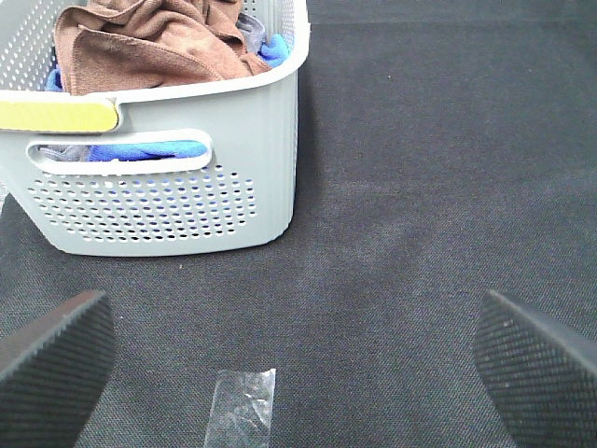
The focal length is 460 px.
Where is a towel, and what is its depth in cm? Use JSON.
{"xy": [115, 44], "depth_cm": 42.3}
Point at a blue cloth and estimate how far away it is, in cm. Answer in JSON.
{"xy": [183, 148], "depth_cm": 33.8}
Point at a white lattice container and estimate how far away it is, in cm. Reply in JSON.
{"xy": [222, 200], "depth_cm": 36.6}
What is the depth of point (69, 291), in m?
0.406
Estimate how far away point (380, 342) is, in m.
0.370
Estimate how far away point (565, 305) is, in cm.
38.6
